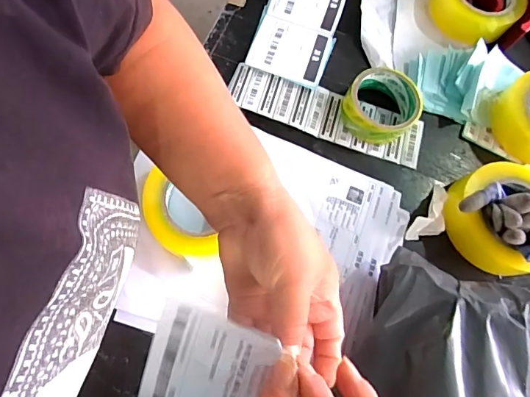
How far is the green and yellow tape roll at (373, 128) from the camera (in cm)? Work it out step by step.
Opposite edges: (340, 106), (422, 106)
Physical span ~ 10.6 cm
Span in the image = 422 - 340 = 82 px
Focal length ~ 420 px
Distance = focal length * physical span / span in the image = 420 * 10.6 / 82 = 54.3 cm
